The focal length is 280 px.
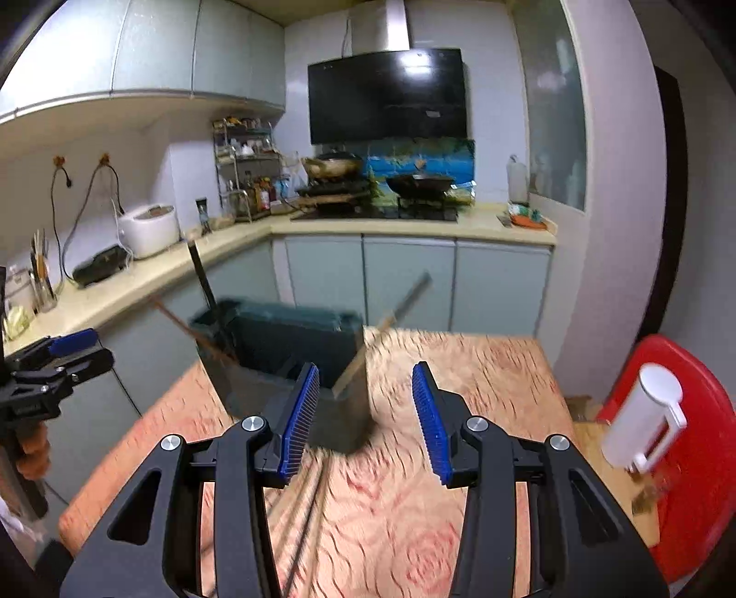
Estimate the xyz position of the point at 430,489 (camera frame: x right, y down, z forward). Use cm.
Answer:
(7.2, 21.0, 26.0)

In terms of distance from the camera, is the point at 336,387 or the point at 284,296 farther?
the point at 284,296

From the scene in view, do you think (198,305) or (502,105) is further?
(502,105)

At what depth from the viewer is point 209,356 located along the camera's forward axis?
30.6 centimetres

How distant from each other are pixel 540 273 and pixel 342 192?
0.90 m

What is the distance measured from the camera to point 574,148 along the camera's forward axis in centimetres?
61.8

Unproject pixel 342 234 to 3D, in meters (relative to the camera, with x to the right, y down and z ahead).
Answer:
(-0.093, -0.273, 1.126)

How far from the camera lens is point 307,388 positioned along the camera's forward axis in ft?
0.34

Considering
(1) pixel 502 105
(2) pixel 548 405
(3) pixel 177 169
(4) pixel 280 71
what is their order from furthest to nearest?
(4) pixel 280 71, (1) pixel 502 105, (3) pixel 177 169, (2) pixel 548 405

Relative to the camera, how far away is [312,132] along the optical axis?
136.2 cm

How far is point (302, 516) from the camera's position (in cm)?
23.3

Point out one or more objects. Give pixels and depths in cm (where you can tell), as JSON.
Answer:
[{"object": "red chair", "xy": [690, 460]}, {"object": "dark green utensil holder", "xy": [295, 350], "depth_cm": 30.8}, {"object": "white jug", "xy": [644, 414]}]

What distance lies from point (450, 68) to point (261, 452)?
1592 millimetres

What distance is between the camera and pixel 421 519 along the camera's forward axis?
0.23 m

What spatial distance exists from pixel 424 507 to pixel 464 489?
0.05m

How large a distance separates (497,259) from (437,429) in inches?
40.57

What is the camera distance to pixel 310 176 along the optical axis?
4.167ft

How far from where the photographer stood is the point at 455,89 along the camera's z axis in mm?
1060
